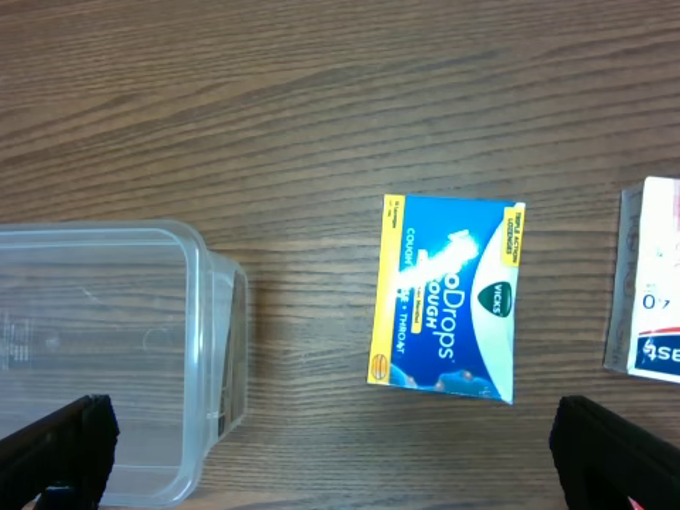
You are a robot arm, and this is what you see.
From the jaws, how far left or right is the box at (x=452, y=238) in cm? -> My estimate is 7.1 cm right.
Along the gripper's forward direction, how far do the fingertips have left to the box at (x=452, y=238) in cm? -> 17.4 cm forward.
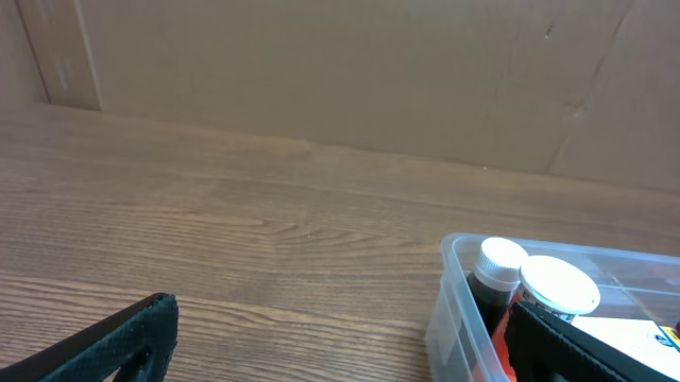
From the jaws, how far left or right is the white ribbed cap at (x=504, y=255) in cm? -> My estimate is 10.1 cm right.
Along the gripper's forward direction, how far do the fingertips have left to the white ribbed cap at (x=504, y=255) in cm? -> 10.4 cm forward.
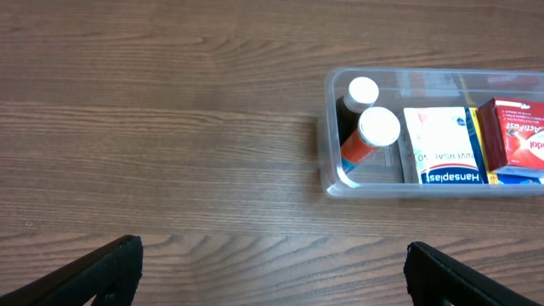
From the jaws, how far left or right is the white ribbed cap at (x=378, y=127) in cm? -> My estimate is 8.6 cm right.
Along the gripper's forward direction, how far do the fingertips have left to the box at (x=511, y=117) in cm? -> 23.6 cm forward.
